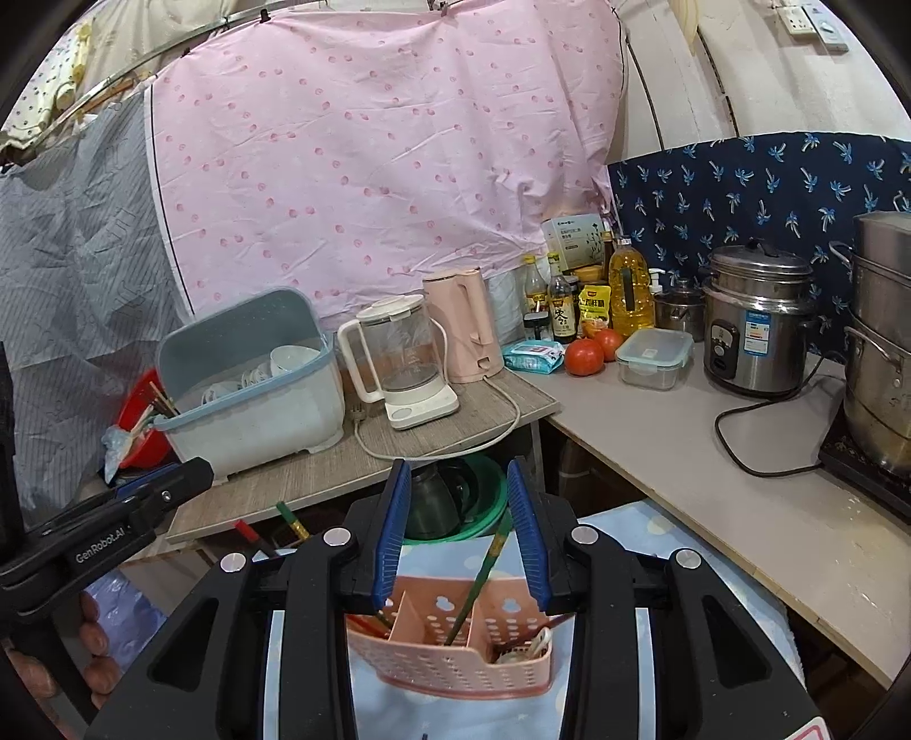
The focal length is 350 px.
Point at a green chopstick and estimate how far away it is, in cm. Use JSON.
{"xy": [485, 566], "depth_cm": 23.5}
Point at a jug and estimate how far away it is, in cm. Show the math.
Pixel: (393, 327)
Edge pixels: (351, 378), (436, 349)
Size in pixels = sqrt((436 - 351)^2 + (378 - 349)^2) = 90 px
Real size: about 18.2 cm
Distance = focal length * real size / size in pixels = 350 * 18.2 / 90 = 70.8 cm
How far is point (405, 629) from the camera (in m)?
0.253
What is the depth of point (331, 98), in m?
0.615
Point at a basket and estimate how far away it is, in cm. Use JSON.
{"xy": [415, 661], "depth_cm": 21.7}
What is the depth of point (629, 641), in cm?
4.4
